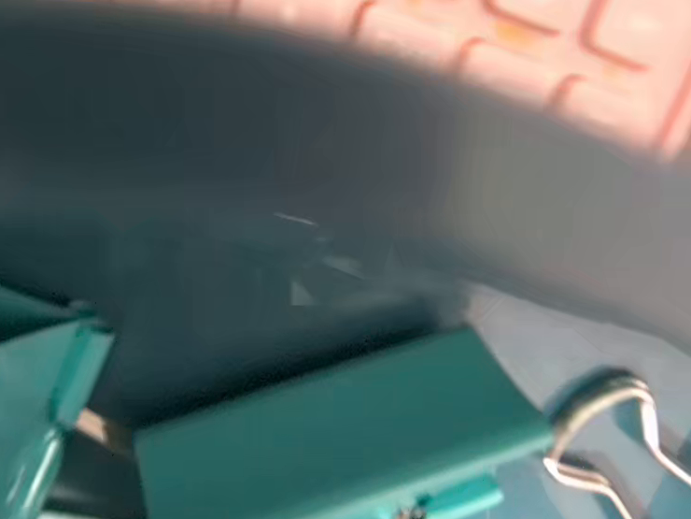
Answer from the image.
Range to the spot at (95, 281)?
80 millimetres.
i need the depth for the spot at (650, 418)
120 millimetres.
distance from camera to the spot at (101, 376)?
85 millimetres.
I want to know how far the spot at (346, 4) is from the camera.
65 millimetres.
